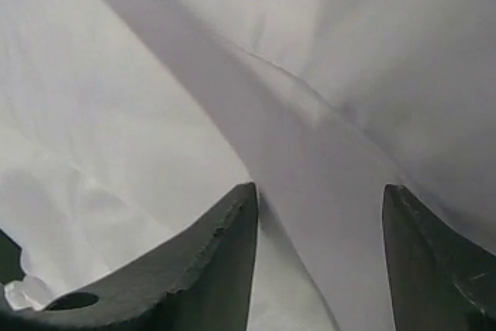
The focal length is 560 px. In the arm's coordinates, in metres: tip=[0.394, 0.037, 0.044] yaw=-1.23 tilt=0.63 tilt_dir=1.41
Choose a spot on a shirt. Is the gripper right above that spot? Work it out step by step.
Shirt: pixel (332, 67)
Where the gripper would land: (350, 160)
Error right in the picture ≈ -0.005 m
Error up in the picture ≈ 0.028 m
Picture right, in the arm's axes = (cos(yaw), sin(yaw)) = (cos(-1.23), sin(-1.23)) = (0.334, -0.942)
Picture up, in the arm's axes = (-sin(yaw), cos(yaw)) = (0.942, 0.334)
Move = error right × picture right + error up × picture up = -0.005 × (0.334, -0.942) + 0.028 × (0.942, 0.334) = (0.025, 0.014) m
New position = tip + move = (0.394, 0.037) + (0.025, 0.014) = (0.419, 0.051) m
Length of the move = √(0.025² + 0.014²) = 0.029 m
Lined up (within 0.02 m)? 0.029 ≥ 0.02, so no
